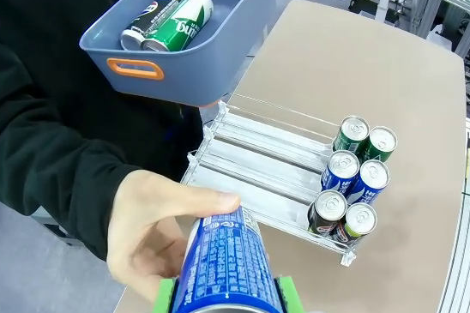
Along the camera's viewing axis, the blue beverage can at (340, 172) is 47 centimeters out.
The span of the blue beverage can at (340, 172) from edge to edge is 5 centimeters.
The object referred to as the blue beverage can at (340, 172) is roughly 7 centimeters long.
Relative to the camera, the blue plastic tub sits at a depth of 32 centimeters.
